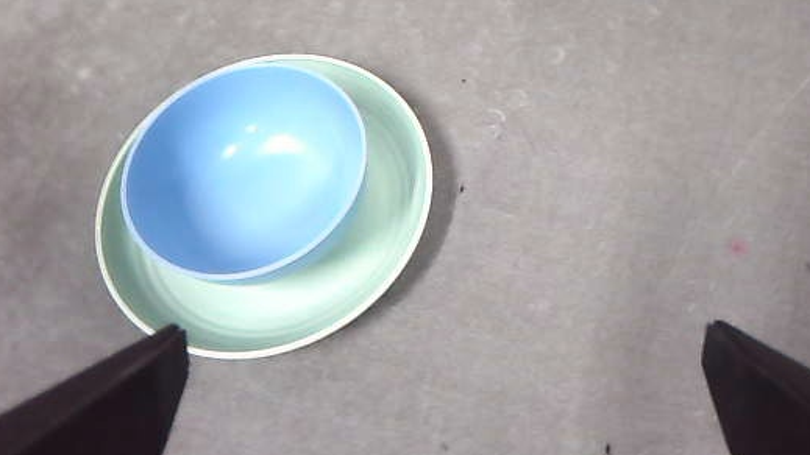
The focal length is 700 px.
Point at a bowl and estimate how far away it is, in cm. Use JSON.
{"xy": [247, 169], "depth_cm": 45.1}
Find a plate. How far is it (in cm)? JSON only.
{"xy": [387, 226], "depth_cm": 42.3}
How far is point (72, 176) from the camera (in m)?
0.461
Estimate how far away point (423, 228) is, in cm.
42.0
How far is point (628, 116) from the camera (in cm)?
44.1
